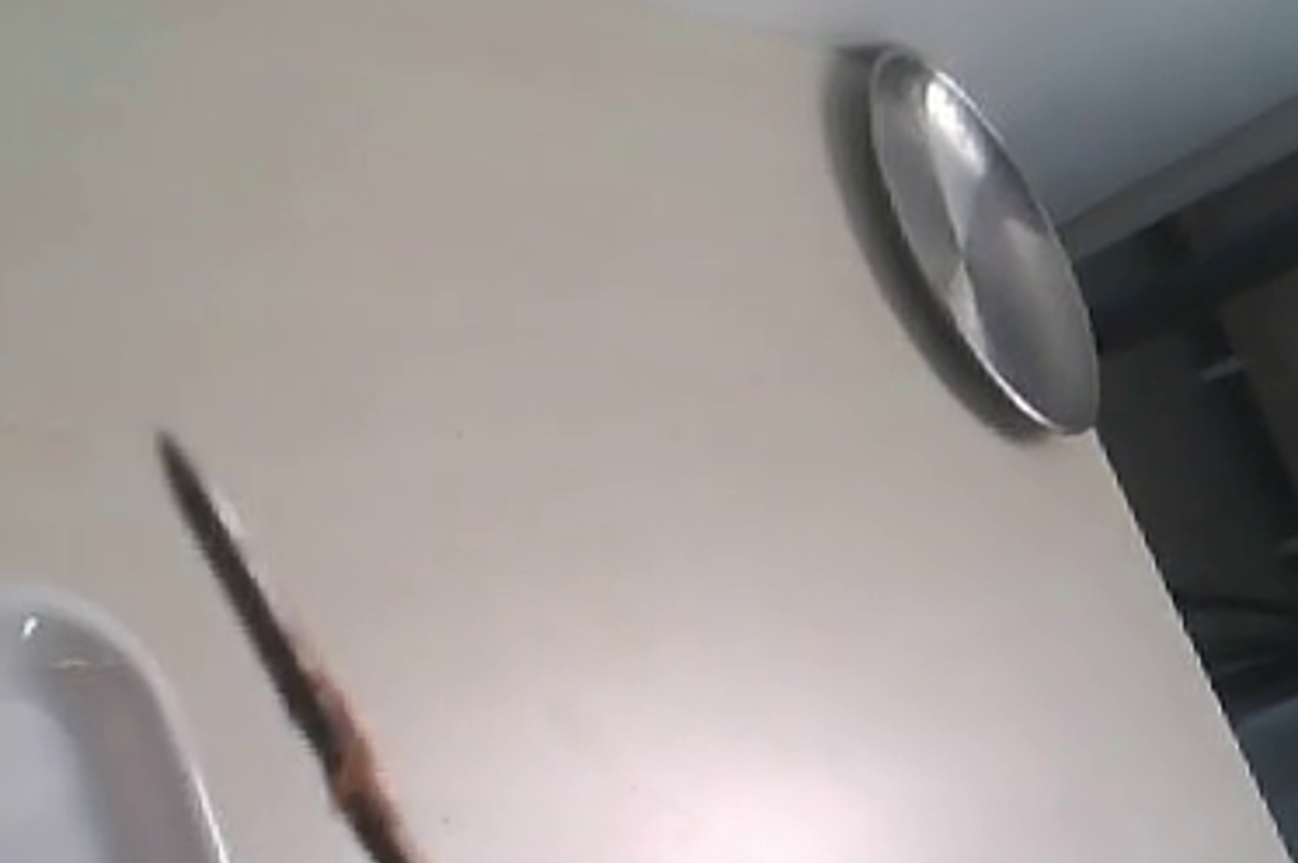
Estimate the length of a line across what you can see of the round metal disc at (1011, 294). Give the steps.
Physical size ~ 19.9 cm
Edge pixels: (878, 60), (1088, 428)
Apparent size = sqrt((1088 - 878)**2 + (428 - 60)**2) = 424 px
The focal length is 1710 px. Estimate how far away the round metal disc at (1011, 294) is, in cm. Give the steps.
Depth = focal length * physical size / apparent size = 1710 * 19.9 / 424 = 80.3 cm
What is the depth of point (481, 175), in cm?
50.4
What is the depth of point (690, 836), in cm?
46.4
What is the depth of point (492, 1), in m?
0.547
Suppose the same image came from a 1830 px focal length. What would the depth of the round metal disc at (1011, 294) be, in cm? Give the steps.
Depth = focal length * physical size / apparent size = 1830 * 19.9 / 424 = 85.9 cm
